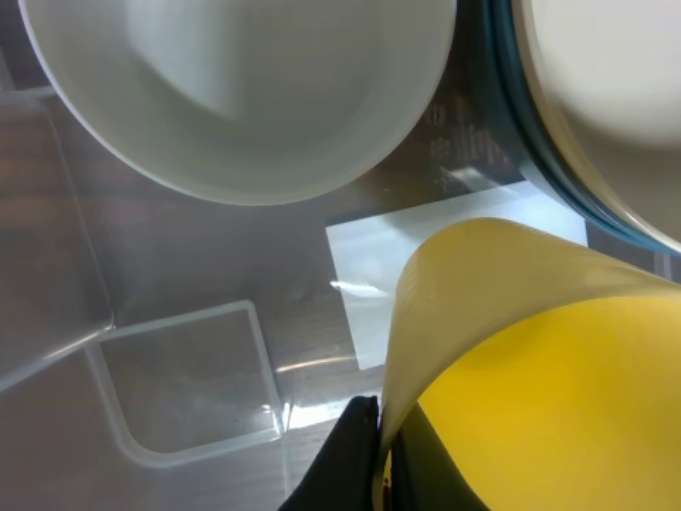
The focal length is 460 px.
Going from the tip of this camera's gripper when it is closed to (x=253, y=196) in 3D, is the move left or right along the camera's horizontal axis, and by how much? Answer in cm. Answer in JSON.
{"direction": "left", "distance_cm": 3.2}

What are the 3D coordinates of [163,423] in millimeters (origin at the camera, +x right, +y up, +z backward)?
(-84, -81, -226)

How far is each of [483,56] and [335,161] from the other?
0.056m

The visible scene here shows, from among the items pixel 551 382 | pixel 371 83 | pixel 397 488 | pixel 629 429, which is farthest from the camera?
pixel 371 83

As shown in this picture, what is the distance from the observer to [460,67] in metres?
0.204

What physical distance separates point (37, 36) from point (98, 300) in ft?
0.391

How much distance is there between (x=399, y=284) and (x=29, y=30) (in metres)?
0.152

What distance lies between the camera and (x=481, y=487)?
12.4 centimetres

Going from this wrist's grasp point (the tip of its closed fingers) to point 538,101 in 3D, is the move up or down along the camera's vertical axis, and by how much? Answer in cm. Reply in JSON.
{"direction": "up", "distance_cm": 7.4}

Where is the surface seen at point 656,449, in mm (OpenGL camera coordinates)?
(82, -50, -112)

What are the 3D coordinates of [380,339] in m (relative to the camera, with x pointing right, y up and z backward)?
(0.020, -0.041, -0.223)

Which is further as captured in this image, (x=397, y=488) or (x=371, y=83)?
(x=371, y=83)

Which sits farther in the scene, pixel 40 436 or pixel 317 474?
pixel 40 436

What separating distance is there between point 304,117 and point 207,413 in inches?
5.77

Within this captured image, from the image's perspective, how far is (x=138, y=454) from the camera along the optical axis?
0.748ft

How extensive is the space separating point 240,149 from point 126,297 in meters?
0.093

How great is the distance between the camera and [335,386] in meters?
0.228

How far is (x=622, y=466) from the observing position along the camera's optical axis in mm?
116

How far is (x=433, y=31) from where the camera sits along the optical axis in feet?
0.441

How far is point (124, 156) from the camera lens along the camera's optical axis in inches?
5.33

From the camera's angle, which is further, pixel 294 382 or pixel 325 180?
pixel 294 382

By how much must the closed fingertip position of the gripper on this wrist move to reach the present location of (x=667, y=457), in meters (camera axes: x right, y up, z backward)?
(0.077, -0.017, -0.014)

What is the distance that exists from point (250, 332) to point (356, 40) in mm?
136

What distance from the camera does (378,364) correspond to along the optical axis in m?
0.226

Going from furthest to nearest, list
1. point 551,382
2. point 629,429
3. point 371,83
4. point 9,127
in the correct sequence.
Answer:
1. point 9,127
2. point 371,83
3. point 551,382
4. point 629,429

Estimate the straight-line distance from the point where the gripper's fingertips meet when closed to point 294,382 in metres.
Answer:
0.137

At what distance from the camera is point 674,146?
0.585 feet
